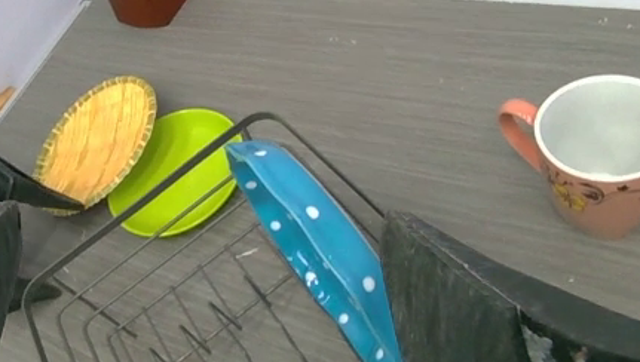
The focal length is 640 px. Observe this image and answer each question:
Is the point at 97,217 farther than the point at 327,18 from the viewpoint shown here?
No

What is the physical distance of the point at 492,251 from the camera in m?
0.520

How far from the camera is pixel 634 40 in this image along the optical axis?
0.591m

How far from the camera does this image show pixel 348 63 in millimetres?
668

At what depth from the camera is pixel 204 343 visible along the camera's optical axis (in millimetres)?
536

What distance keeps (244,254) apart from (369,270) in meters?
0.249

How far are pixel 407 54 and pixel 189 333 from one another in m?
0.340

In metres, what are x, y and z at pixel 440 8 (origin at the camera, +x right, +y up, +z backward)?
(0.119, 0.177, -0.675)

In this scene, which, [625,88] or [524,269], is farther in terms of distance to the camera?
[524,269]

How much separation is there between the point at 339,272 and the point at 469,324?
0.772 feet

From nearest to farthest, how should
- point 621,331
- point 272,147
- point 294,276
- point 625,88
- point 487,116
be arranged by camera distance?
1. point 621,331
2. point 272,147
3. point 625,88
4. point 294,276
5. point 487,116

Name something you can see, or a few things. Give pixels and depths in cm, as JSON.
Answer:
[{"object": "pink mug", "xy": [608, 150], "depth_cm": 48.7}]

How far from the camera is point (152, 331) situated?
1.826 feet

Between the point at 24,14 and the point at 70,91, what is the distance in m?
0.192

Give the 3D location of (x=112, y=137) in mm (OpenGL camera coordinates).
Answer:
(-228, 48, -678)

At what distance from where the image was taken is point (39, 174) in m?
0.691

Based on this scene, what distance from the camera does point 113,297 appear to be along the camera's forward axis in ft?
1.923

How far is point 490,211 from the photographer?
53.8 cm
